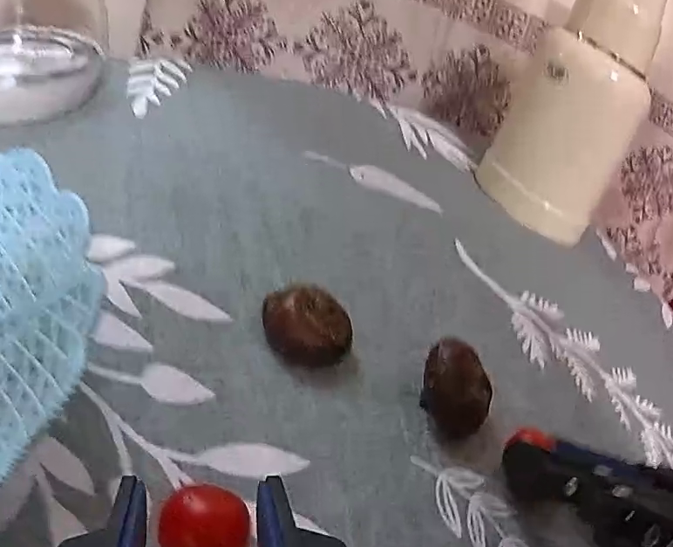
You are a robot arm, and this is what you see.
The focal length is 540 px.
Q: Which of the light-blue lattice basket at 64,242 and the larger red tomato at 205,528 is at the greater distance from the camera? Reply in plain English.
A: Probably the light-blue lattice basket.
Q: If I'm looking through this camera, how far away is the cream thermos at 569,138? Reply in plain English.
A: About 44.7 cm from the camera.
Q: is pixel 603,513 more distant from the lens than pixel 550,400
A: no
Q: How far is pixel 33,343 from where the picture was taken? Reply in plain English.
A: It's roughly 16.3 cm from the lens.
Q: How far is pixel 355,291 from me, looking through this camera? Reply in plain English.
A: Approximately 29.4 cm.
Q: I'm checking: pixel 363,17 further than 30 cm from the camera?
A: yes
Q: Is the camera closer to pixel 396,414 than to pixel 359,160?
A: yes
